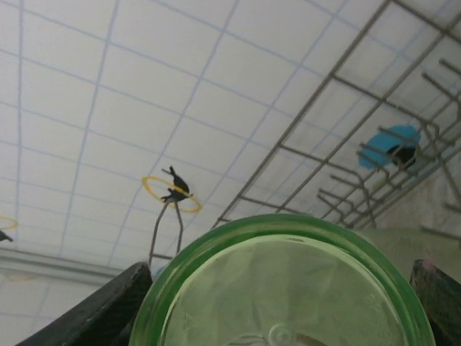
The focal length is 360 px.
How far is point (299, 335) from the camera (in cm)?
8.1
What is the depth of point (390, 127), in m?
0.426
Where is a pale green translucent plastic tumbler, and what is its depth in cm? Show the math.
Pixel: (273, 292)
Edges: (149, 292), (413, 292)
Size in the image = 413 - 149 = 264 px
Real size ~ 5.7 cm
Depth = focal length * real size / size in the image = 360 * 5.7 / 264 = 7.8 cm
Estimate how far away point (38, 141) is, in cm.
44.6
